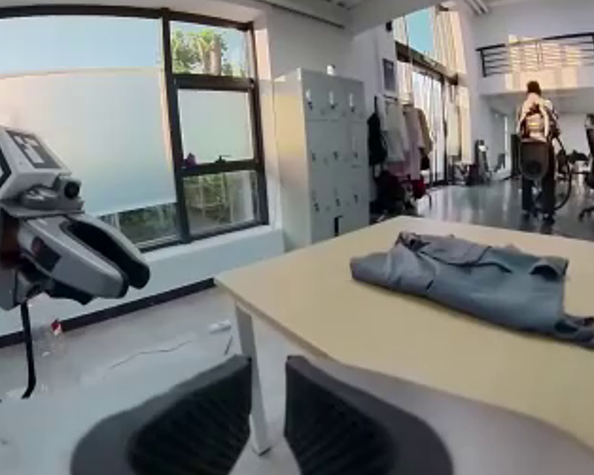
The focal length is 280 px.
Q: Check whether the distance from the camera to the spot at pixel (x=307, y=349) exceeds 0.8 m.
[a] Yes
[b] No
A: [b]
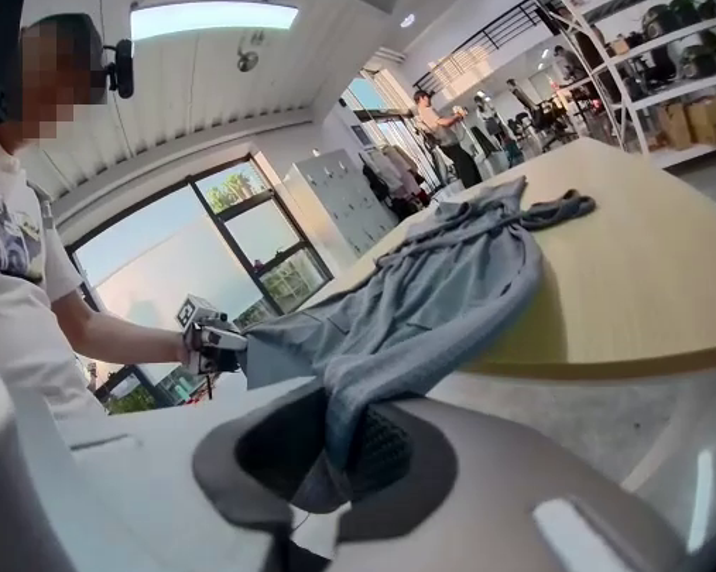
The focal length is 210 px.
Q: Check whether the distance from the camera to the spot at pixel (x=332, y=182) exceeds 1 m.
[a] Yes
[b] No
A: [a]
